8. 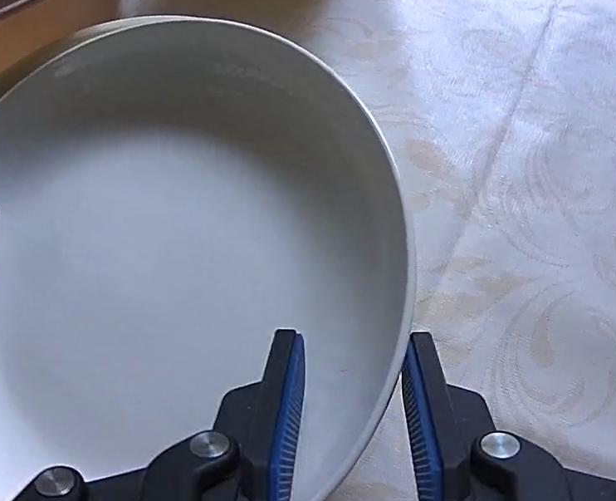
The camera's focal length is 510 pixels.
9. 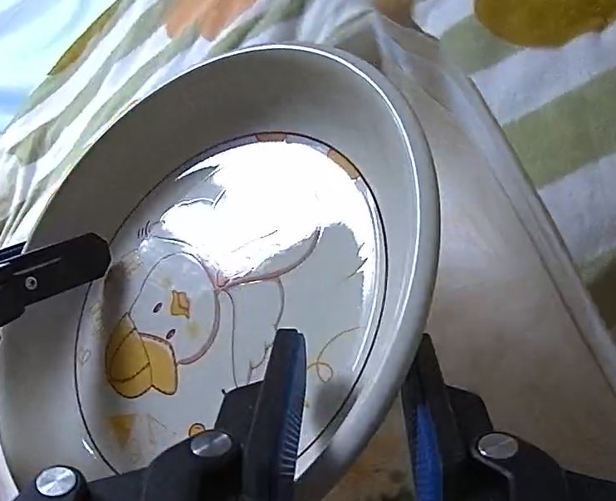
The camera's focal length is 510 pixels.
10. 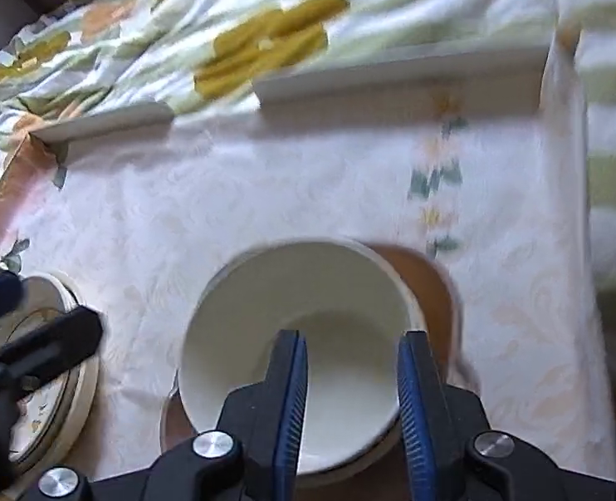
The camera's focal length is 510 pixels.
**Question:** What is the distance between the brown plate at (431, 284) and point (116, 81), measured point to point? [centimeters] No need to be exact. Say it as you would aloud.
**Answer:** One hundred four centimetres

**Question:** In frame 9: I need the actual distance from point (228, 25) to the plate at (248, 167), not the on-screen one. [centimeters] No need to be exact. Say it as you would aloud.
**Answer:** Sixty-two centimetres

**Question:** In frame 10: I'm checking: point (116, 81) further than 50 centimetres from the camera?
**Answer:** Yep

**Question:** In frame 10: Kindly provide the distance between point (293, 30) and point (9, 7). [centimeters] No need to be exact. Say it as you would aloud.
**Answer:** One hundred twenty-eight centimetres

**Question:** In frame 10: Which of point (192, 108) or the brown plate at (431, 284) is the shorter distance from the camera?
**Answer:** The brown plate at (431, 284)

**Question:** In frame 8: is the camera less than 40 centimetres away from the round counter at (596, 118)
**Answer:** Yep

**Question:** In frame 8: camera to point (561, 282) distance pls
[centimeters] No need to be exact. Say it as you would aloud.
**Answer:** Seventeen centimetres

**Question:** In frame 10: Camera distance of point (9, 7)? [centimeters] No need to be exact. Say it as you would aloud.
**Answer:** One hundred forty-one centimetres

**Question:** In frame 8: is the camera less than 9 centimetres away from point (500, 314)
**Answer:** Nope

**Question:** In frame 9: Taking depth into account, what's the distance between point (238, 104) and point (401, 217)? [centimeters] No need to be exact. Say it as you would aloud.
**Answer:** Eight centimetres

